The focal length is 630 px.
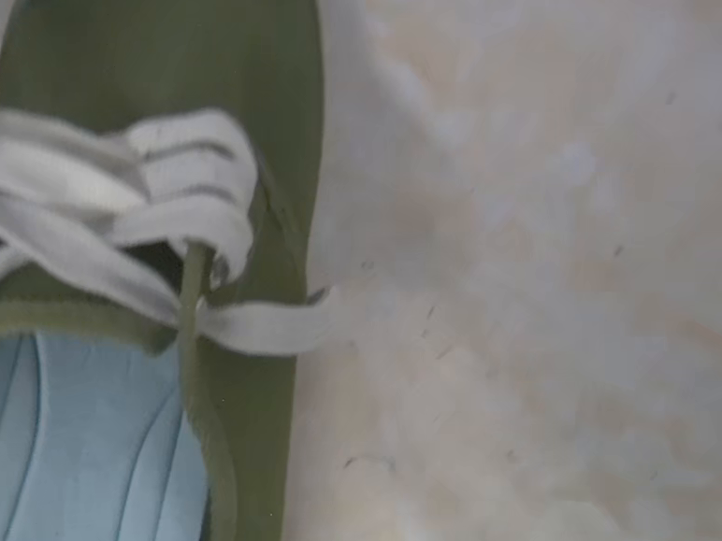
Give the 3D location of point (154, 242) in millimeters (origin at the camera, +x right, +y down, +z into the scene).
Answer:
(-41, -6, 126)

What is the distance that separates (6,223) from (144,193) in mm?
28

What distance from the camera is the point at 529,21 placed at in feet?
0.793

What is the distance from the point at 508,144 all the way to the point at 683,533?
125 millimetres

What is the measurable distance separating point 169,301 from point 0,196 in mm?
39

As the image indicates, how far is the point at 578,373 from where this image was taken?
9.05 inches

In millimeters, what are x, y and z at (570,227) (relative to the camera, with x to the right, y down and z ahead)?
(61, -10, 235)

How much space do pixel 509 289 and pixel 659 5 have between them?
3.64 inches

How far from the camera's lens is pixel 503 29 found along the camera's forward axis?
0.240 metres

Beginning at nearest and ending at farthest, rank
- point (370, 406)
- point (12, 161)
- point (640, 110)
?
point (12, 161) < point (370, 406) < point (640, 110)

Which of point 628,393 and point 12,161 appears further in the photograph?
point 628,393

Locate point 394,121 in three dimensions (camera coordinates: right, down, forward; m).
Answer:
(0.008, -0.044, 0.230)

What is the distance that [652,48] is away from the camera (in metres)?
0.247

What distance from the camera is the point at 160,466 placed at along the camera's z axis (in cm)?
13.6

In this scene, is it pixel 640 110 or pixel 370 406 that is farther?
pixel 640 110

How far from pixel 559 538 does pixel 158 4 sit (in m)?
0.192

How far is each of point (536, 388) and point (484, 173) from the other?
0.066m

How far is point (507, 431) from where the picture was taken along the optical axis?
224 mm

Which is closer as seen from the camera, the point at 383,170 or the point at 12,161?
the point at 12,161

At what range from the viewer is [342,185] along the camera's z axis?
0.224m

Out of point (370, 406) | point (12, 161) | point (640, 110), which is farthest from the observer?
point (640, 110)

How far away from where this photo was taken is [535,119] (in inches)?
9.37

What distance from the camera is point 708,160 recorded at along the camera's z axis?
245 mm
